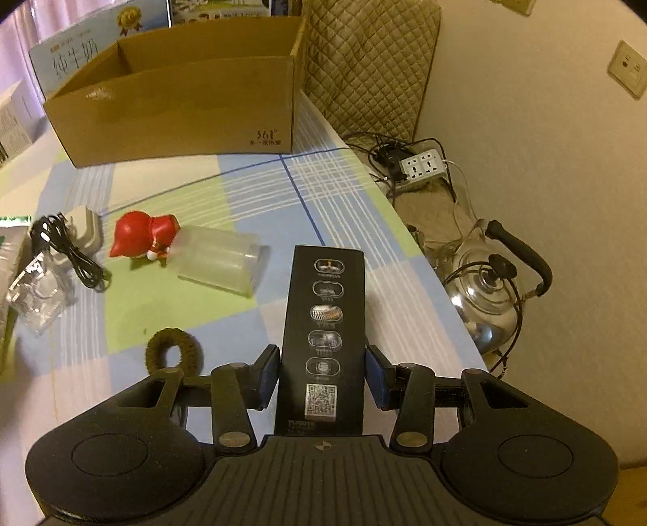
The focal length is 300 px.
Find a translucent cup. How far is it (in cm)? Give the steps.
Pixel: (212, 256)
Endpoints: (207, 284), (223, 230)
Size in pixels = √((223 − 207)² + (284 − 230)²) = 56 px
Real size ≈ 4.7 cm
Depth = focal length × real size / size in pixels = 300 × 4.7 / 56 = 25.2 cm
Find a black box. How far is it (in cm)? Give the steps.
Pixel: (322, 353)
Endpoints: (283, 339), (364, 343)
Size in pixels = √((364 − 283)² + (343 − 339)²) = 81 px
Real size ≈ 3.4 cm
Depth = focal length × real size / size in pixels = 300 × 3.4 / 81 = 12.6 cm
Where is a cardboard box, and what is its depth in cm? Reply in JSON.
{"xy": [214, 86], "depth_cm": 24.7}
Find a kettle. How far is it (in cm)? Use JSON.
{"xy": [477, 278], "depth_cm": 46.0}
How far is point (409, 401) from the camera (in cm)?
7.3
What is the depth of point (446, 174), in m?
0.781
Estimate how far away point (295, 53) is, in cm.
23.2
